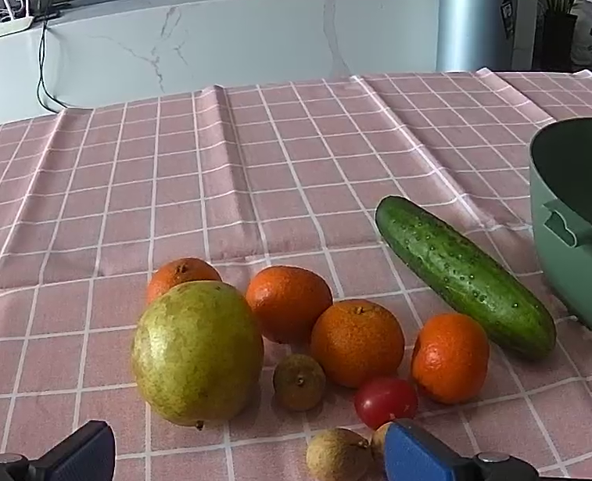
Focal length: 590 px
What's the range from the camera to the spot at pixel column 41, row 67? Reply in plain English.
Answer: The camera is 162.6 cm from the spot at pixel column 41, row 67.
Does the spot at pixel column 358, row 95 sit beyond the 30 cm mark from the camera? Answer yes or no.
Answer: yes
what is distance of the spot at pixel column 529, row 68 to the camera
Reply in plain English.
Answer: Estimated at 199.2 cm.
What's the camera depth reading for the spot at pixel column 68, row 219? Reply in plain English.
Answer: About 44.3 cm.
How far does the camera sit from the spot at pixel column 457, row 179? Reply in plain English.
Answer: Roughly 47.1 cm from the viewpoint.
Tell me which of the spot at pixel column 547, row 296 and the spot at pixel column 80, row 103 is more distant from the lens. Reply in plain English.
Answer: The spot at pixel column 80, row 103 is the farther one.
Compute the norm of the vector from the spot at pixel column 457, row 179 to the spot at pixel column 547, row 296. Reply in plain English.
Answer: Roughly 15.0 cm.
